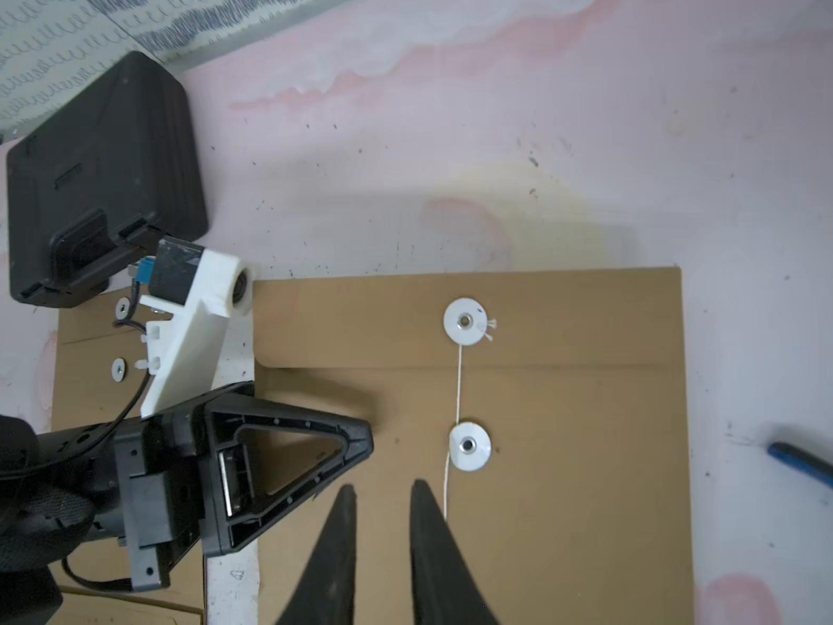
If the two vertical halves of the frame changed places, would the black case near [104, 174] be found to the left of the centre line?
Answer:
no
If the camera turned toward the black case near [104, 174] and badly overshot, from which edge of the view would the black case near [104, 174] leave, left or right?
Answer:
right
